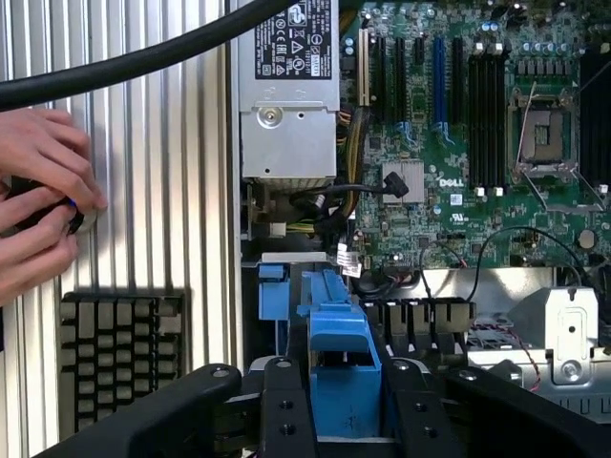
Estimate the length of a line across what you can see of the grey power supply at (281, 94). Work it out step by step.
Physical size ~ 6.6 cm
Edge pixels: (239, 94), (339, 94)
Size in the image = 339 - 239 = 100 px
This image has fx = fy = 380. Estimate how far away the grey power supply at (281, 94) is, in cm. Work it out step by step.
Depth = focal length * physical size / size in the image = 380 * 6.6 / 100 = 25.1 cm
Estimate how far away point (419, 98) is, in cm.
40.2
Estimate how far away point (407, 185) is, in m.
0.396
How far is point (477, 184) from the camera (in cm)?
40.2
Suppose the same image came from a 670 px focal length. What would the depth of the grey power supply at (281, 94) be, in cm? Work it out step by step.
Depth = focal length * physical size / size in the image = 670 * 6.6 / 100 = 44.2 cm
